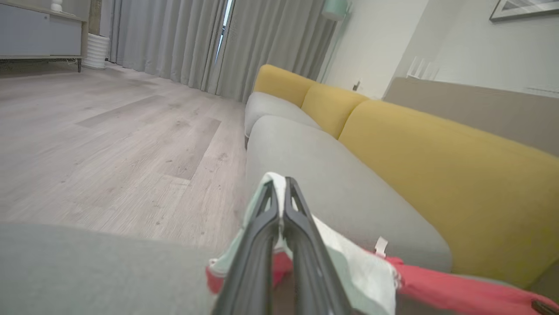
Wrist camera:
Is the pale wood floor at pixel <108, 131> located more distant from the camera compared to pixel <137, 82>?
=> No.
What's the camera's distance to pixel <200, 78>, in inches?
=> 123.0 inches.
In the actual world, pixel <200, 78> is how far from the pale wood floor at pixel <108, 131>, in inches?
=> 87.5 inches.
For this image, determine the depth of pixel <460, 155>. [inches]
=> 27.9 inches.
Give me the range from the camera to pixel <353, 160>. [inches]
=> 39.9 inches.
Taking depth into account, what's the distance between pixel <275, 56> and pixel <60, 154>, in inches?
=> 115.1 inches.
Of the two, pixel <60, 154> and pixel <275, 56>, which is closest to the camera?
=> Pixel <60, 154>.
